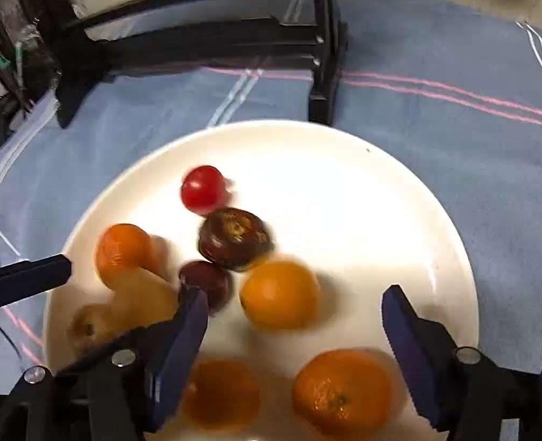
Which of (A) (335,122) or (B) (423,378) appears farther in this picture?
(A) (335,122)

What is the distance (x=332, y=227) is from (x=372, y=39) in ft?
0.752

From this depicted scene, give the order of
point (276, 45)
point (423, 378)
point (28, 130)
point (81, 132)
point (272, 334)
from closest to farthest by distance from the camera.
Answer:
point (423, 378) → point (272, 334) → point (276, 45) → point (81, 132) → point (28, 130)

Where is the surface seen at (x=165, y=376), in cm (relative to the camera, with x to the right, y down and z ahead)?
(-2.8, 4.0, 7.5)

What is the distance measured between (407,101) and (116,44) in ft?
1.103

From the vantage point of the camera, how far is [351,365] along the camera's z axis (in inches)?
4.85

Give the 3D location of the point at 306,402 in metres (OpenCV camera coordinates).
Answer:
(0.013, 0.076, 0.122)

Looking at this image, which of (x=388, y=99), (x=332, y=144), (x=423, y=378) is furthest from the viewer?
(x=388, y=99)

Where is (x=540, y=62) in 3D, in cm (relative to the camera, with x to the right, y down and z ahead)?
(27.1, -15.9, 21.9)

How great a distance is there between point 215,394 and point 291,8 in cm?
43.0

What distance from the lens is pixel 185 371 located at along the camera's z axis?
0.089 meters

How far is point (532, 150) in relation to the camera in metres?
0.182

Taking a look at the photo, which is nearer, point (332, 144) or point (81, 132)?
point (332, 144)

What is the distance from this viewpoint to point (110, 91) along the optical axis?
0.363 metres

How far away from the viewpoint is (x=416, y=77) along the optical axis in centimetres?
24.9

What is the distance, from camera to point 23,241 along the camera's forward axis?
0.849ft

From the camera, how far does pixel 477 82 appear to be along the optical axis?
0.228 m

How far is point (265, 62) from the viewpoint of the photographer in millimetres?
321

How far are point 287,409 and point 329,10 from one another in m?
0.279

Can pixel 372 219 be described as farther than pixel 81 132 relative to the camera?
No

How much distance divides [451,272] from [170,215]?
18.3 cm

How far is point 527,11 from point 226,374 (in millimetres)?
993

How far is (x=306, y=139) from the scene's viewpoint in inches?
8.32
